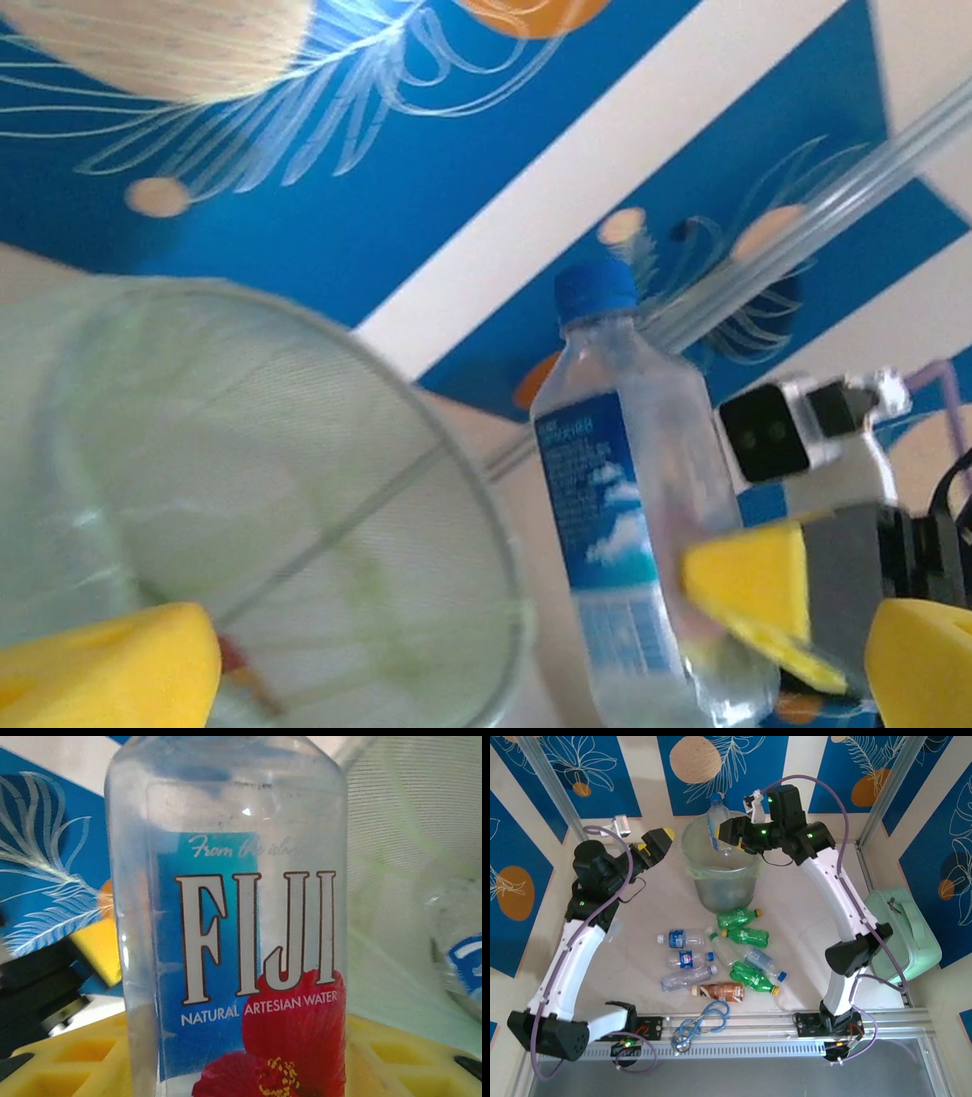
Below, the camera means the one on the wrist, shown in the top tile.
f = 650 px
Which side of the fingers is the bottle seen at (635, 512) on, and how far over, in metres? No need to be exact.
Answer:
That's 0.03 metres to the right.
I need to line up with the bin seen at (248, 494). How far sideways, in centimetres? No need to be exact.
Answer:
About 20 centimetres to the left, I think.
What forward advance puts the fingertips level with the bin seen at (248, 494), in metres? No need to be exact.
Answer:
About 0.31 metres, forward only.
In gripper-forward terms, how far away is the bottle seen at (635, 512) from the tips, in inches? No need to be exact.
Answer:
About 4 inches along the axis.
